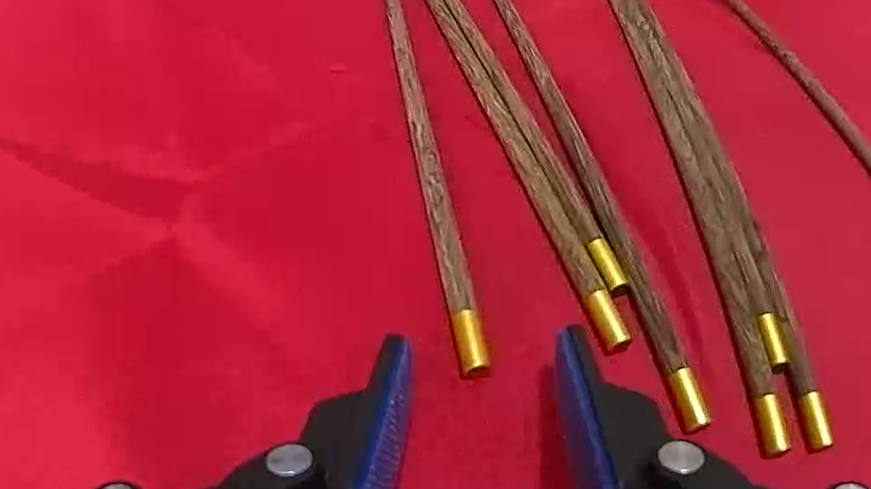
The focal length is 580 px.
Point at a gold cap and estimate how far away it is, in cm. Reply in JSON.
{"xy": [473, 360], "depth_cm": 13.4}
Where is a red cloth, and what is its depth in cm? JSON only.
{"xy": [106, 190], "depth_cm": 15.9}
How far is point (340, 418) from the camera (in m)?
0.083
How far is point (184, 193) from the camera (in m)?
0.162
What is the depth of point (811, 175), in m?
0.196
